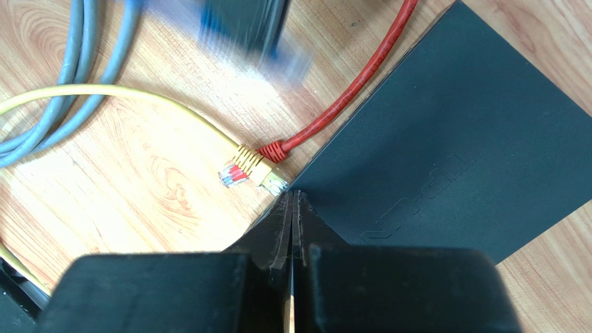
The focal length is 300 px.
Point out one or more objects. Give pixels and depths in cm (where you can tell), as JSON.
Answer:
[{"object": "loose yellow plug", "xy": [250, 170], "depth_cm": 16.9}, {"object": "red cable", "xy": [349, 92]}]

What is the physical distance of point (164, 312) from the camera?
0.100 feet

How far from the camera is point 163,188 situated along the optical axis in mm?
199

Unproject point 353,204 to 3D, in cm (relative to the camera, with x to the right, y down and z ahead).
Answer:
(3.0, 1.9, 14.5)

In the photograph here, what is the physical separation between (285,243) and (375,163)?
0.227ft

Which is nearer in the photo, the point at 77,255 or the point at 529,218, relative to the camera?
the point at 529,218

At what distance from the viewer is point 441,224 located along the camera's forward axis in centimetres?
14.1

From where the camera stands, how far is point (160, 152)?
192 mm

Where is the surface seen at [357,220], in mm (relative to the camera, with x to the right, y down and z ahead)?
(32, 27, 147)

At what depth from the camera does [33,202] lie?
0.226 m

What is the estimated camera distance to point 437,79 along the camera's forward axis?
0.122 meters

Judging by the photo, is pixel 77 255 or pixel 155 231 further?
pixel 77 255

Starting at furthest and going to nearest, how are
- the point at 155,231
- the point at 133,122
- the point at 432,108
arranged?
the point at 155,231 → the point at 133,122 → the point at 432,108

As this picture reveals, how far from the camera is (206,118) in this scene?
0.179 m

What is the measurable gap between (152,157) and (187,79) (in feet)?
0.189

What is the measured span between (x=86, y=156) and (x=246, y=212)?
119mm

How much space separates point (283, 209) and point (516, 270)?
0.144 m

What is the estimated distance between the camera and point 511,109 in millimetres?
121
